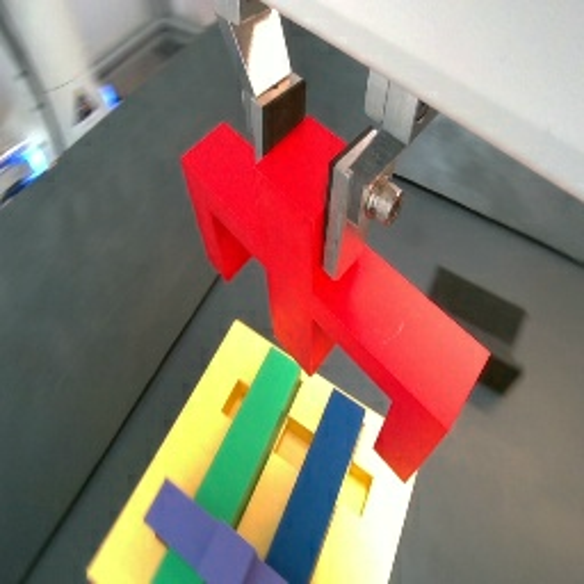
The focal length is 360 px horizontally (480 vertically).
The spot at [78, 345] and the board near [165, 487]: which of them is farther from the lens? The spot at [78, 345].
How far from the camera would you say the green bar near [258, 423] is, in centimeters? 34.1 cm.
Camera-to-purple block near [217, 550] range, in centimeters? 24.9 cm.
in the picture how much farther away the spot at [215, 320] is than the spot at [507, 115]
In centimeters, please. 42.8 cm.
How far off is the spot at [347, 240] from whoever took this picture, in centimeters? 13.7 cm.
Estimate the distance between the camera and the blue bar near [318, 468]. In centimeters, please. 32.2 cm.
